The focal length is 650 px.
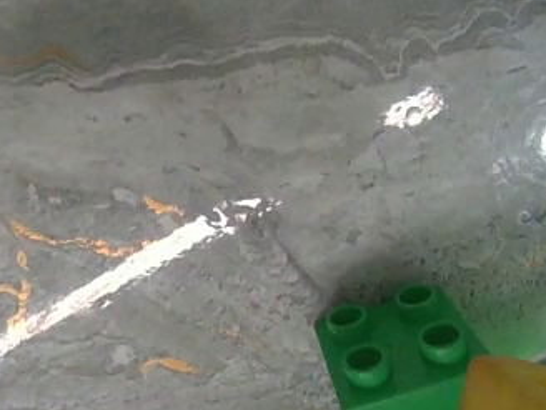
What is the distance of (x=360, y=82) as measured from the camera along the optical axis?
0.141 meters

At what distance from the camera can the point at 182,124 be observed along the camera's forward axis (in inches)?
5.48

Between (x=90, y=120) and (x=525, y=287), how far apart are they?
0.360ft

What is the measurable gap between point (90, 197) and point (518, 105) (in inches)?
3.80

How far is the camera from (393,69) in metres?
0.140

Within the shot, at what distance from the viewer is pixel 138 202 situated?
0.475ft

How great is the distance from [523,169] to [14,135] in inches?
4.48

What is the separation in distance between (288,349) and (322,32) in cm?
7.7

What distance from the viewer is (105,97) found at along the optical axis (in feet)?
0.443

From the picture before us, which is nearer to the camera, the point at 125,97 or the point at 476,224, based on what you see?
the point at 125,97

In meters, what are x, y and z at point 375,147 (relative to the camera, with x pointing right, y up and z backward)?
(0.022, 0.013, -0.146)

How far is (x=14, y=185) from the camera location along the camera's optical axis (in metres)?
0.140

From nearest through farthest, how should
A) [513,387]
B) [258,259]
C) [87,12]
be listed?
[513,387] < [87,12] < [258,259]

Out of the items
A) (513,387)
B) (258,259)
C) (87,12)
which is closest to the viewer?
(513,387)

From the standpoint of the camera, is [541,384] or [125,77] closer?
[541,384]

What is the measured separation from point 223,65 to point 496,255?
7.9 centimetres

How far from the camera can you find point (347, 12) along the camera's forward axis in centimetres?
13.5

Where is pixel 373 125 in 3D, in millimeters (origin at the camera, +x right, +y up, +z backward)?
(22, 18, -145)

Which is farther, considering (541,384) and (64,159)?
(64,159)

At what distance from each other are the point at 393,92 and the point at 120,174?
0.204ft

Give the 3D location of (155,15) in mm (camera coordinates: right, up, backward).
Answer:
(-24, 39, -130)

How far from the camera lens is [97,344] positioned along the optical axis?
15.7 centimetres

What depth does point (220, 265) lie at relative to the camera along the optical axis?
0.153 m
